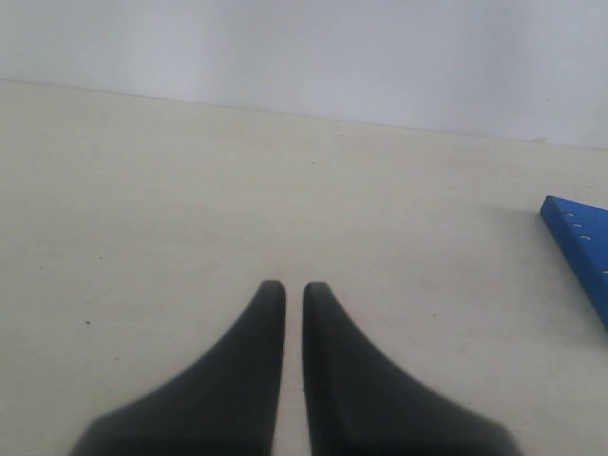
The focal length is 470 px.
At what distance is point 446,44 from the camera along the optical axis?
0.61 m

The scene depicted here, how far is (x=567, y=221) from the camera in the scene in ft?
1.56

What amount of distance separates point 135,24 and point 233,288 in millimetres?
399

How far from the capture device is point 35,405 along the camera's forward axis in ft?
0.91

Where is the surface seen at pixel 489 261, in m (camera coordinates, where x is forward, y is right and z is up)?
(0.440, 0.176, -0.051)

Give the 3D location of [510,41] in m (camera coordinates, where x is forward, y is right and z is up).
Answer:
(0.605, 0.267, 0.212)

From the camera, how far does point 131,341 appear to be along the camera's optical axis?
320mm

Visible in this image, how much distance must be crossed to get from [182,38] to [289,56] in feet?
0.45

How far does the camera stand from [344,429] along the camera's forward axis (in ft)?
0.18

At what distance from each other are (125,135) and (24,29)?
0.20 m

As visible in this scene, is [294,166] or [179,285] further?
[294,166]

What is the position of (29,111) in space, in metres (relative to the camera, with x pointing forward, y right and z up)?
(0.584, -0.336, 0.118)

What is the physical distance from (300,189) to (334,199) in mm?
39

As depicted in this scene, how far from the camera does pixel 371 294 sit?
15.11 inches

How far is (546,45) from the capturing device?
0.61 m

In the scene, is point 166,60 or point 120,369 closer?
point 120,369

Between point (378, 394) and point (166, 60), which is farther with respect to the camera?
point (166, 60)

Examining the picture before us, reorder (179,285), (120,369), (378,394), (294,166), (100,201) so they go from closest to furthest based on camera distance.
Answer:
(378,394), (120,369), (179,285), (100,201), (294,166)

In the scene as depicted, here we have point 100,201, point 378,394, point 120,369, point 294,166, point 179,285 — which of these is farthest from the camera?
point 294,166

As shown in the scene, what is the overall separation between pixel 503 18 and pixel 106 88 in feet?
1.73

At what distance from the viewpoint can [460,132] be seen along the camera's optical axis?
68.3 centimetres

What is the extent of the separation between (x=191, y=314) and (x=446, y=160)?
40.2cm

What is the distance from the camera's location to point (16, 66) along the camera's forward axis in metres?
0.63
